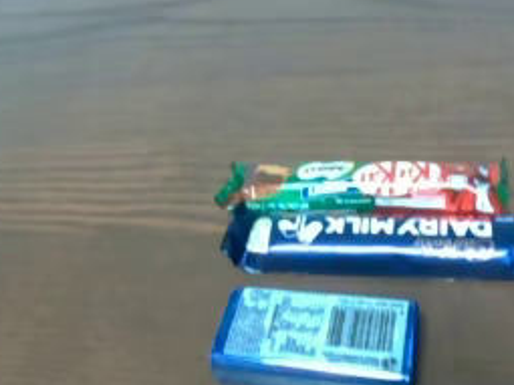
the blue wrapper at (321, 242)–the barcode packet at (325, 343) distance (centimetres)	6.1
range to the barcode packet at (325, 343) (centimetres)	24.9
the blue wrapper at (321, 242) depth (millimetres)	296
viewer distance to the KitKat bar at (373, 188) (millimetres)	311
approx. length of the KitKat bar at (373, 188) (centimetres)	13.8
